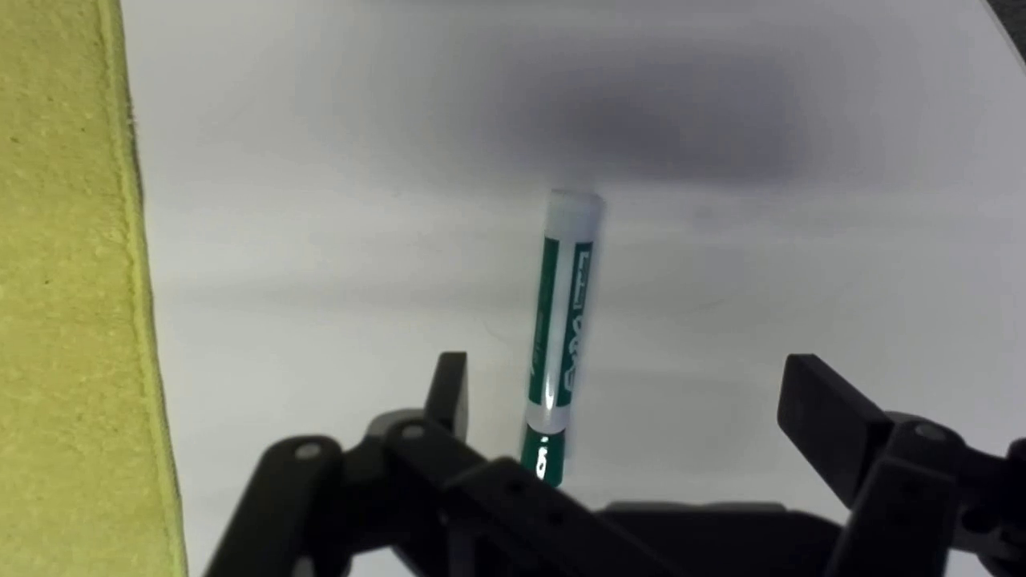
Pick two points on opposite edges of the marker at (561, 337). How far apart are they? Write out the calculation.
Physical size: about 2.0 cm
Edge pixels: (534, 334), (581, 340)
Size in pixels = sqrt((581 - 534)^2 + (340 - 334)^2) = 47 px
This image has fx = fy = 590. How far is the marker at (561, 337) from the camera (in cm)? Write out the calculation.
Depth = focal length * physical size / size in pixels = 590 * 2.0 / 47 = 25.1 cm
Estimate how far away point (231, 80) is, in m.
0.206
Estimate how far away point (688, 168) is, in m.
0.222
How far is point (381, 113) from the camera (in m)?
0.212
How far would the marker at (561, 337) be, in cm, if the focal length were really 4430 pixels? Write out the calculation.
Depth = focal length * physical size / size in pixels = 4430 * 2.0 / 47 = 188.5 cm
